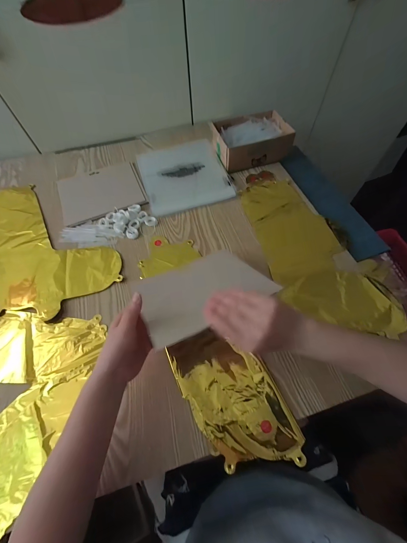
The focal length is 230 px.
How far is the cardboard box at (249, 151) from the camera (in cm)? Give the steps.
Opposite edges: (215, 147), (295, 132)
True size: about 22.0 cm
Apparent size = sqrt((295 - 215)^2 + (147 - 132)^2) = 81 px
Depth = focal length * true size / apparent size = 230 * 22.0 / 81 = 62.5 cm
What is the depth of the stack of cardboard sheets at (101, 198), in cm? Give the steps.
Opposite edges: (61, 205), (141, 183)
True size: about 21.0 cm
Apparent size = sqrt((141 - 61)^2 + (205 - 183)^2) = 83 px
Depth = focal length * true size / apparent size = 230 * 21.0 / 83 = 58.2 cm
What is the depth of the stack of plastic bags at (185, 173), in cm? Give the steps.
Opposite edges: (143, 187), (223, 166)
True size: about 21.5 cm
Apparent size = sqrt((223 - 143)^2 + (187 - 166)^2) = 83 px
Depth = focal length * true size / apparent size = 230 * 21.5 / 83 = 59.6 cm
